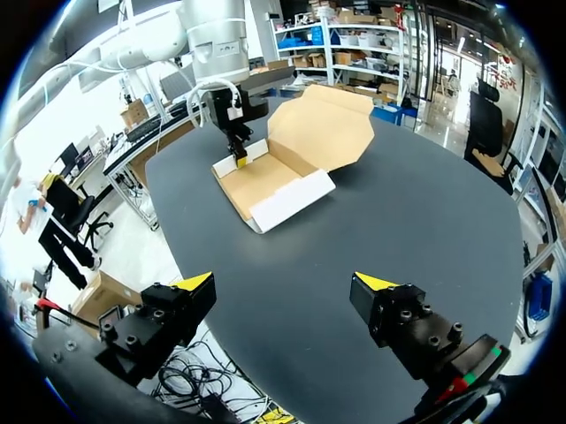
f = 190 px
Input: how far away is the spot at (x=147, y=107) from the camera in this shot
Output: 109.4 centimeters.
Input: how far away is the spot at (x=199, y=332) from the camera in this shot
Output: 74.7 centimeters.
Input: how far away is the spot at (x=305, y=193) from the camera in this shot
Output: 27.0 centimeters.
Input: how far away is the spot at (x=412, y=323) from the camera in this shot
Output: 5.1 centimeters.
